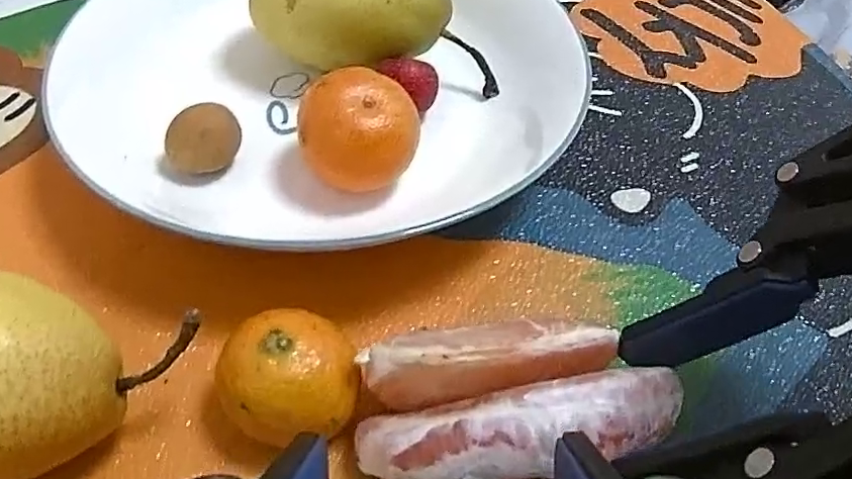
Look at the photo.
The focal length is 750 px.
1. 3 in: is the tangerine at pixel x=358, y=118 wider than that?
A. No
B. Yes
A
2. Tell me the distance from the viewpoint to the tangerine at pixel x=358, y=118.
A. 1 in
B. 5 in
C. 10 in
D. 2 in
C
